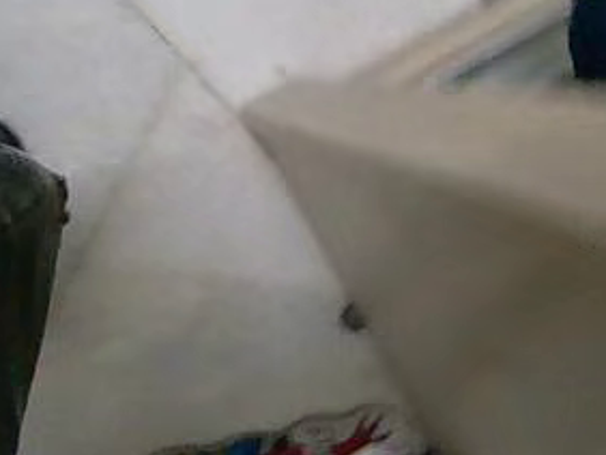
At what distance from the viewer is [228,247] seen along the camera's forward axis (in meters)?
0.637

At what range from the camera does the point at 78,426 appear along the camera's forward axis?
629 mm

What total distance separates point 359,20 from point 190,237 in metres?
0.201

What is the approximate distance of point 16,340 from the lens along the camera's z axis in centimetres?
8.8

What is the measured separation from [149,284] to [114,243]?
38 millimetres

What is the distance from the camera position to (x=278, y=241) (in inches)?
25.33

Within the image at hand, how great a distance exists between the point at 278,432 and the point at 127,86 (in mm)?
270

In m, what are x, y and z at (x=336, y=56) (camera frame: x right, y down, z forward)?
(0.024, -0.126, 0.635)

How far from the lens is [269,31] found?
0.622m

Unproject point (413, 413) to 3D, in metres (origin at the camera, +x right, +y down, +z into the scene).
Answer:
(0.077, 0.128, 0.625)

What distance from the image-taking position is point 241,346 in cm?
64.9

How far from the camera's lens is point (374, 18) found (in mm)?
637

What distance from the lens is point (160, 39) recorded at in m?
0.607

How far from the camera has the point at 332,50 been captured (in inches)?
24.94

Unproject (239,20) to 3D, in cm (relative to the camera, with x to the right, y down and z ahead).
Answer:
(-4.6, -14.9, 61.6)

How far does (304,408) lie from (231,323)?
8.6cm
